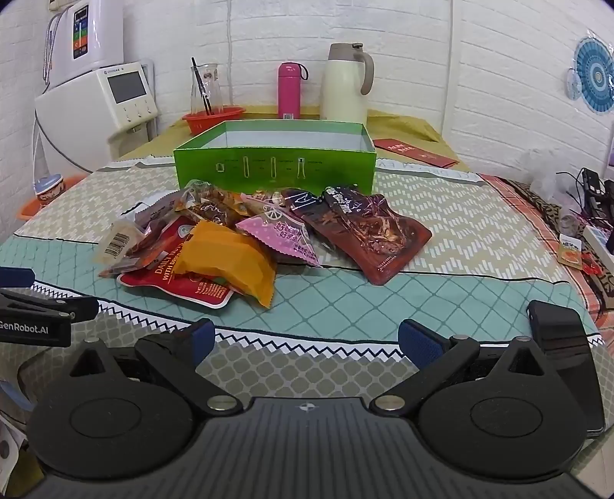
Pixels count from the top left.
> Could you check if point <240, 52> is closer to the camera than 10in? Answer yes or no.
no
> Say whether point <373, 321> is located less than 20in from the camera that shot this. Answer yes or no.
yes
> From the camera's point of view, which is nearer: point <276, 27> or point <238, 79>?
point <276, 27>
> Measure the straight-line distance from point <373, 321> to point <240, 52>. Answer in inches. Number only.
33.9
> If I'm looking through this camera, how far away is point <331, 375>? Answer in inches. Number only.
6.8
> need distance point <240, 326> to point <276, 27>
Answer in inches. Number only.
33.2
